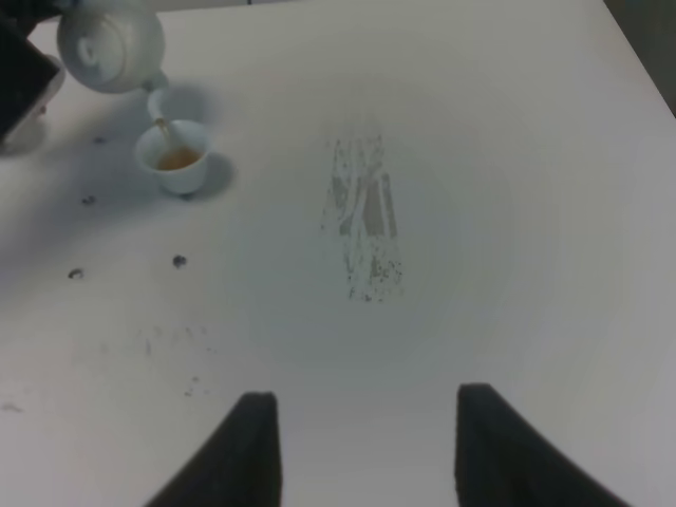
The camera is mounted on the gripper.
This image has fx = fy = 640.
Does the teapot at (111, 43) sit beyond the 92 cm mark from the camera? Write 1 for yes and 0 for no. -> 0
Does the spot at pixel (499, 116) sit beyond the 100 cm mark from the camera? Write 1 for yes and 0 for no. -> 0
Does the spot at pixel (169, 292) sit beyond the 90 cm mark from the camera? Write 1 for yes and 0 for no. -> 0
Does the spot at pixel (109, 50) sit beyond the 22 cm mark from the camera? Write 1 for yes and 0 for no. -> 1
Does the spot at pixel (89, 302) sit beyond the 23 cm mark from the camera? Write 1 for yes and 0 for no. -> 1
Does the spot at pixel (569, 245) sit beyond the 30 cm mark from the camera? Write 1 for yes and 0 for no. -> 1
